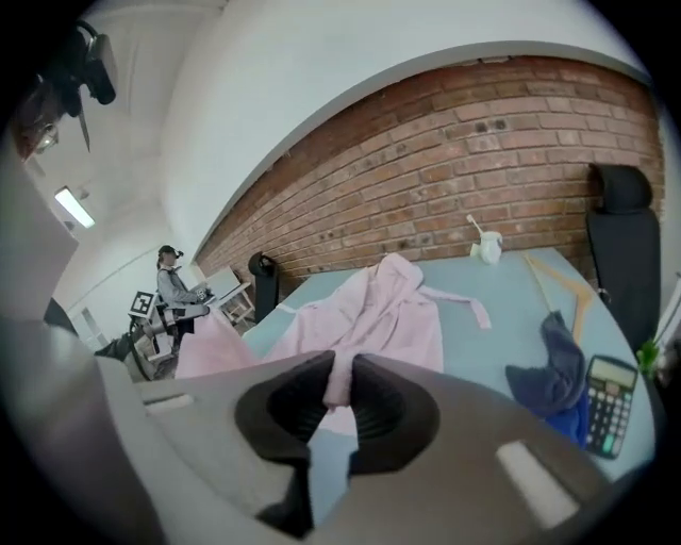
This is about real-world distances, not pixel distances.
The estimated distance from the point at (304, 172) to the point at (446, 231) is 26.8 inches.
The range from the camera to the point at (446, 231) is 21.3 inches.
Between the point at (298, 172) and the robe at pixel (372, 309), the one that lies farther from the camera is the point at (298, 172).
